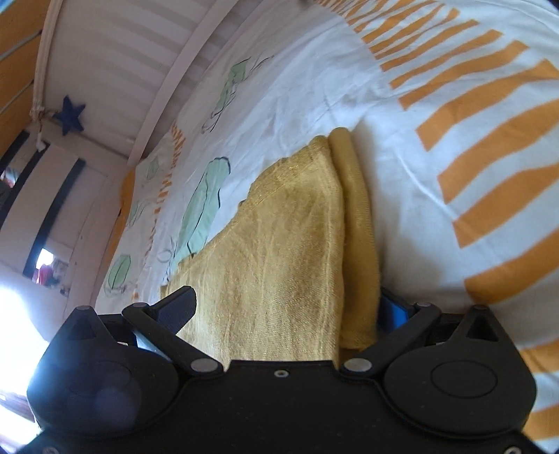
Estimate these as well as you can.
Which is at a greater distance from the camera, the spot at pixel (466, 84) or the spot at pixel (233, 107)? The spot at pixel (233, 107).
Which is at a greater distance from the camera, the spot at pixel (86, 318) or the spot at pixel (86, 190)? The spot at pixel (86, 190).
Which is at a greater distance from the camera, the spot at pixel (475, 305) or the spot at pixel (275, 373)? The spot at pixel (475, 305).
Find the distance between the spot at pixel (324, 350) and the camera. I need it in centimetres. ~12 centimetres.
